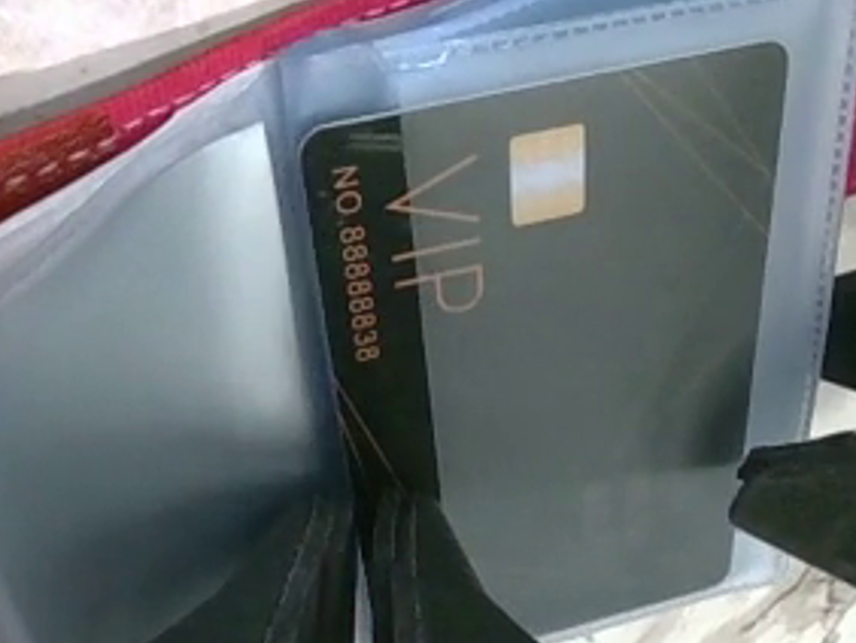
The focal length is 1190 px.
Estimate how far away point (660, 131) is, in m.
0.129
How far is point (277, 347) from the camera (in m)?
0.128
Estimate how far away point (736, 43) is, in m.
0.125
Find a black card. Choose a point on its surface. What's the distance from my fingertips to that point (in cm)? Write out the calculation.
Where the fingertips would meet: at (365, 523), depth ~ 14.9 cm
Black card: at (541, 259), depth ~ 13.5 cm
Ahead = object depth - fingertip depth = 13.5 - 14.9 = -1.4 cm
Right of the fingertips ~ 2.0 cm
Down from the fingertips ~ -3.2 cm
Straight-line distance = sqrt(ahead**2 + right**2 + down**2) = sqrt((-1.4)**2 + 2.0**2 + (-3.2)**2) = 4.0 cm
